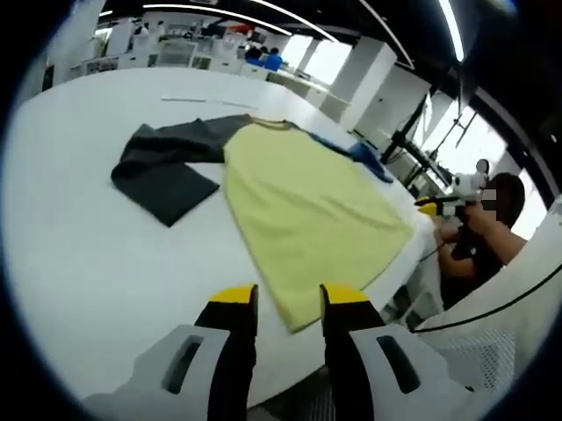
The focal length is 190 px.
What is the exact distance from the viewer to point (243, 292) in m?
0.098

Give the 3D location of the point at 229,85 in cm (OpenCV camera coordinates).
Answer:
(-23.1, -48.0, 59.1)

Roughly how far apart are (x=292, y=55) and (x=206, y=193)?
21.530 feet

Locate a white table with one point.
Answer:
(97, 263)

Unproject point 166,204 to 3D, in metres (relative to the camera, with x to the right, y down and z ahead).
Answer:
(-0.134, -0.003, 0.173)

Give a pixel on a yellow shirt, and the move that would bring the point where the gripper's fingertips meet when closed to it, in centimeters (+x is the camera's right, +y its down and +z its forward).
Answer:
(304, 205), offset (2.5, -5.3, 14.2)

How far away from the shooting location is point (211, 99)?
419mm

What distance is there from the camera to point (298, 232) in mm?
227

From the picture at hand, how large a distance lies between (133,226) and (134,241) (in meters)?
0.019

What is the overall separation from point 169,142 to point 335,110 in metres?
4.284

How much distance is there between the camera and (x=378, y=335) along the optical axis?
0.179 feet

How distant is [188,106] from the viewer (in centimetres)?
34.7

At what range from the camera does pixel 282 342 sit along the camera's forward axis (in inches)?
5.16

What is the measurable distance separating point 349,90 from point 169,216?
14.471ft

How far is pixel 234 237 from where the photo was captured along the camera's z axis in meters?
0.192

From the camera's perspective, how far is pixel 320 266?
0.668 ft

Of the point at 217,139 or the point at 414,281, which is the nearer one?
the point at 217,139

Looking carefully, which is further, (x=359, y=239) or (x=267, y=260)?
(x=359, y=239)

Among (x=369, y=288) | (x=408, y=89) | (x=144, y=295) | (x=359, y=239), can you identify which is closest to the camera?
(x=144, y=295)
